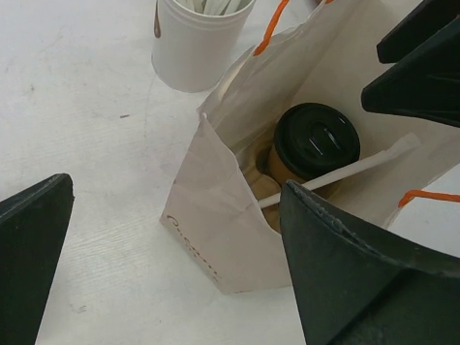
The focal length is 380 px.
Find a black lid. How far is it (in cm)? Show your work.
Location: (317, 140)
Edges: (278, 153), (351, 123)
Apparent size = √((351 - 278)² + (153 - 123)²) = 79 px
Real size ≈ 8.3 cm
Depth = focal length · real size / apparent size = 380 · 8.3 / 79 = 39.9 cm
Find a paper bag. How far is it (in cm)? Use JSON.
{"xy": [322, 60], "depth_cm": 38.6}
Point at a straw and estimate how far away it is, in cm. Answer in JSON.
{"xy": [407, 142], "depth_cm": 32.5}
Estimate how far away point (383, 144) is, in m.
0.384
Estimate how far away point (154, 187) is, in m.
0.463
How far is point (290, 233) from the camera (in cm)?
13.2
